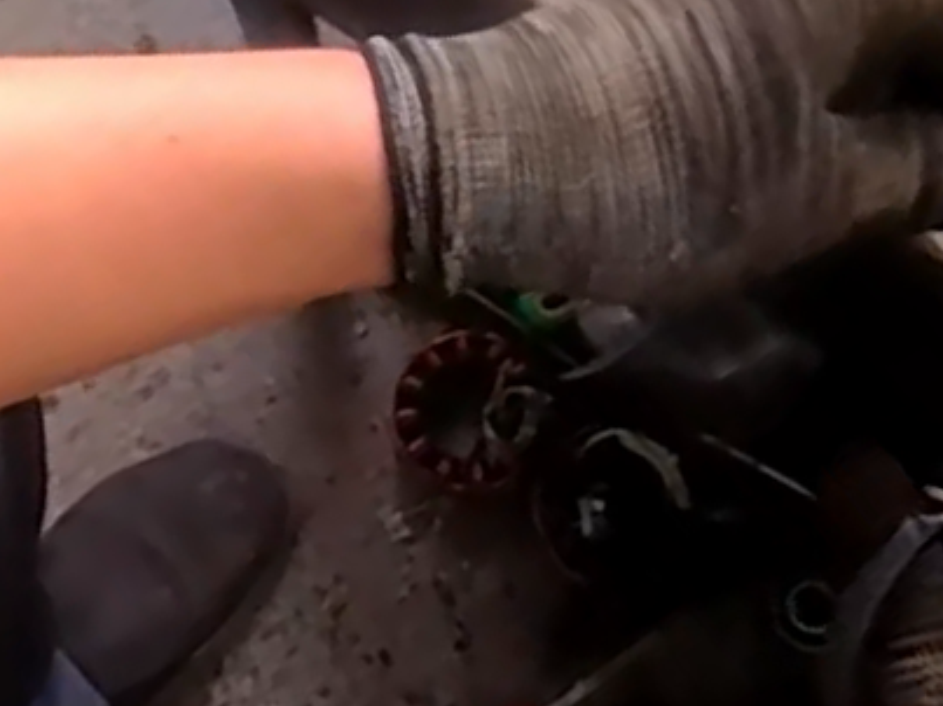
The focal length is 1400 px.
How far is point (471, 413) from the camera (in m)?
0.770
